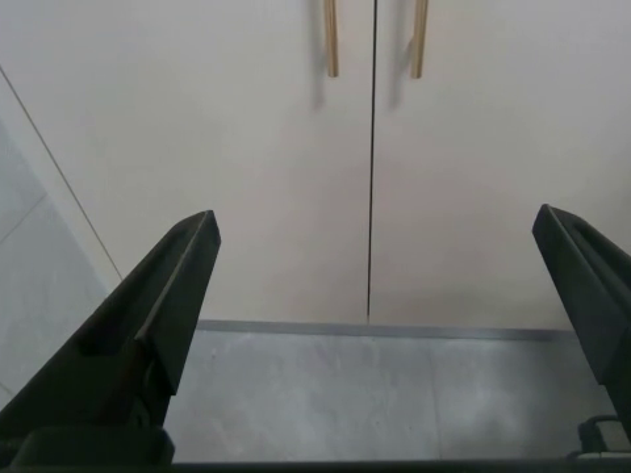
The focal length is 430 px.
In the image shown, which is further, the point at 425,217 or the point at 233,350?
the point at 233,350

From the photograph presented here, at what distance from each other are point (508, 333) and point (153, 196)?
27.78 inches

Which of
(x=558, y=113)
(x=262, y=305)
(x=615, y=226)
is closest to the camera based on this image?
(x=558, y=113)

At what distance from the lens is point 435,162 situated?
0.511m

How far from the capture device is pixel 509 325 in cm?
72.7

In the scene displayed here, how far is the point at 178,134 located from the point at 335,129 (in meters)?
0.190

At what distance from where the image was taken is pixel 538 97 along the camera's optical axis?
17.30 inches

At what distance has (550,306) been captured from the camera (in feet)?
2.234

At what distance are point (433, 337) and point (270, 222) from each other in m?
0.466

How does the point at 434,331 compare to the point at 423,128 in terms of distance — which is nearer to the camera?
the point at 423,128

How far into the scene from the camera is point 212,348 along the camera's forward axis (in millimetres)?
914

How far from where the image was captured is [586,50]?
0.400m

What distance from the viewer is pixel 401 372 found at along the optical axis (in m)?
0.837

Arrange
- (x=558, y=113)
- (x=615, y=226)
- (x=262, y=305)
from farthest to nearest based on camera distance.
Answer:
1. (x=262, y=305)
2. (x=615, y=226)
3. (x=558, y=113)

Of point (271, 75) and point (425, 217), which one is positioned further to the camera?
point (425, 217)

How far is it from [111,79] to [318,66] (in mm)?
230

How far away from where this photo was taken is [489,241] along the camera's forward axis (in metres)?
0.593

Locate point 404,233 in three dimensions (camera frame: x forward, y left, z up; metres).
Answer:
(0.600, -0.126, 0.005)

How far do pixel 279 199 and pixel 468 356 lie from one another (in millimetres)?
531

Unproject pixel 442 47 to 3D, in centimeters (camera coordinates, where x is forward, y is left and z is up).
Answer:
(41.6, -12.5, 18.7)

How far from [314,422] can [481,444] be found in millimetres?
300

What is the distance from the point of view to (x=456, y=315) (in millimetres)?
727

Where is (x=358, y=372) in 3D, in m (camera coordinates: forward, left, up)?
(0.847, -0.085, -0.270)
